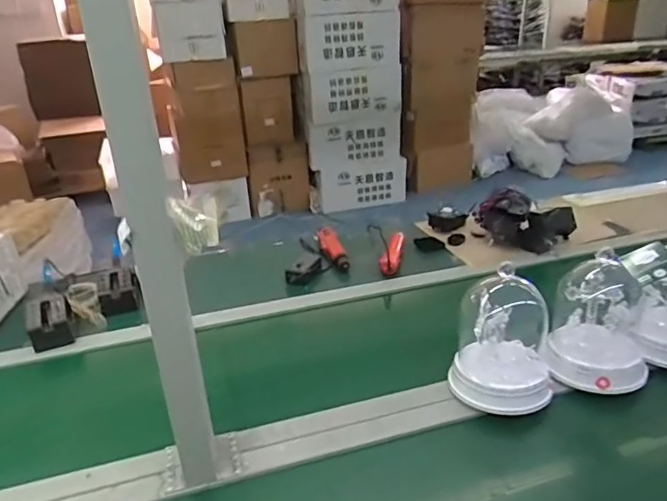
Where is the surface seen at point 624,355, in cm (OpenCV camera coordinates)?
(45.7, 16.5, 80.9)

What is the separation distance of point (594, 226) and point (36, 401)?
4.438 ft

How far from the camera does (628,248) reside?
4.087ft

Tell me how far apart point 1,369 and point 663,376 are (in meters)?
1.152

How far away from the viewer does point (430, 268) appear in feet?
4.116

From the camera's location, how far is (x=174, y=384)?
0.597 m

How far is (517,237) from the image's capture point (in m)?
1.255

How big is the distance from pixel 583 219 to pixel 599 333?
65.8 centimetres

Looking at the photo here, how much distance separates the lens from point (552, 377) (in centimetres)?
82.0

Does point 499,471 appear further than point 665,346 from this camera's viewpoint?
Yes

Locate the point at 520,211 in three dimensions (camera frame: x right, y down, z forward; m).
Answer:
(0.469, -0.097, 1.288)

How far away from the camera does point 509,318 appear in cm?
81.4

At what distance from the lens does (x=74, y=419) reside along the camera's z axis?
956mm

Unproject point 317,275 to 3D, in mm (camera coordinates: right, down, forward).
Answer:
(-37, 58, 1200)

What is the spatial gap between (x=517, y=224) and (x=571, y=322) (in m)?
0.473

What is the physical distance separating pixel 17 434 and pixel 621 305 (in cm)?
106.9

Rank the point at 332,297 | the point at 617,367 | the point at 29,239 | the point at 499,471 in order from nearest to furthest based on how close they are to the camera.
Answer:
the point at 617,367 < the point at 499,471 < the point at 332,297 < the point at 29,239

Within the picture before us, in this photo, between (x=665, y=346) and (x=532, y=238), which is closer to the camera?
(x=665, y=346)

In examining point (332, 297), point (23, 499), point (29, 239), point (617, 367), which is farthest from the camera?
point (29, 239)

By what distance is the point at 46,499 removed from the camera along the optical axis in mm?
678

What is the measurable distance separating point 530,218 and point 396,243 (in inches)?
13.09

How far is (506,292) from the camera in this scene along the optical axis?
2.574 ft

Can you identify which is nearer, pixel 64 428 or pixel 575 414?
pixel 575 414
